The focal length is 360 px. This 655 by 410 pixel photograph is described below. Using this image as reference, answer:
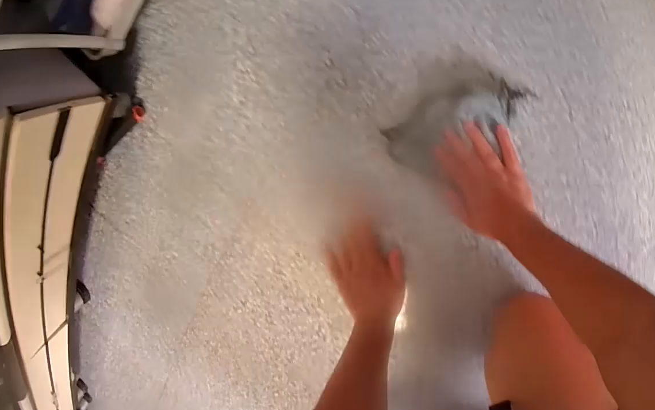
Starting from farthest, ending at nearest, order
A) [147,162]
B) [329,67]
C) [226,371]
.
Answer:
[226,371]
[147,162]
[329,67]

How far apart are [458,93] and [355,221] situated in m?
0.24

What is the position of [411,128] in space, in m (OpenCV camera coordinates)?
(0.112, -0.104, 0.463)

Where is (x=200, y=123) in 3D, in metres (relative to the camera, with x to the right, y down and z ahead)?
(-0.211, -0.128, 0.539)

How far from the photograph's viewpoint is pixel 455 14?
41.5cm

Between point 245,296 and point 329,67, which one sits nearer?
point 329,67

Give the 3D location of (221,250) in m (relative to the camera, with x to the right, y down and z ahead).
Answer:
(-0.187, 0.078, 0.597)

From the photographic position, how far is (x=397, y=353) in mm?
602

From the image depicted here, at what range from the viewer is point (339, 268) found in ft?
1.76

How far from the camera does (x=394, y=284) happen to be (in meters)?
0.50

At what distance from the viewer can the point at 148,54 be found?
1.713 ft

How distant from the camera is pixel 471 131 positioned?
442 millimetres

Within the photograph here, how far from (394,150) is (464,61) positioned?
0.524 feet

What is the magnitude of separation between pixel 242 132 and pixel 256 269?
0.23m

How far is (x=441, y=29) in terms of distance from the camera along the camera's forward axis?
42.4 cm

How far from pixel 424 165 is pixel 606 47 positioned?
351 mm

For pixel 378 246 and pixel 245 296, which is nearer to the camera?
pixel 378 246

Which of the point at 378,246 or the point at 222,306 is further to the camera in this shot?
the point at 222,306

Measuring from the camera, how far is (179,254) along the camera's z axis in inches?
24.56

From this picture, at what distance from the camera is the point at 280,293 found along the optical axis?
0.60m

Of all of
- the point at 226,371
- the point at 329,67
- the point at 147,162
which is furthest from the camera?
the point at 226,371

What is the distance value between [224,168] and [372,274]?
28.4cm

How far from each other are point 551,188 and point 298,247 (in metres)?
0.41
